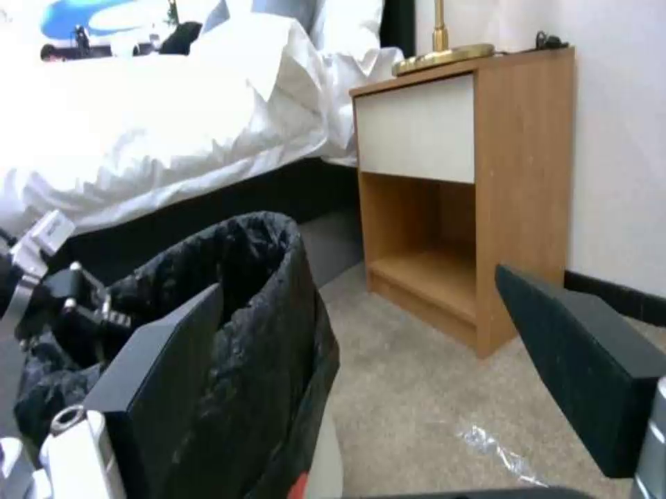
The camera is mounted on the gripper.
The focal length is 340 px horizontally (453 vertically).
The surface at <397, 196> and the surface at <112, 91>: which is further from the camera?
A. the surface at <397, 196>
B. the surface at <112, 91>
A.

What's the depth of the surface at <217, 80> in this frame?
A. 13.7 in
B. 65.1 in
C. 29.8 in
C.

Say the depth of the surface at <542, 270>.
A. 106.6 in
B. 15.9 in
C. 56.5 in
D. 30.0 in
D.

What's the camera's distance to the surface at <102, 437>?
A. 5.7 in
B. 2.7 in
B.

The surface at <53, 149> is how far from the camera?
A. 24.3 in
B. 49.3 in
A.

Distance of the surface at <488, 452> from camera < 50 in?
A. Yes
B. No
A.

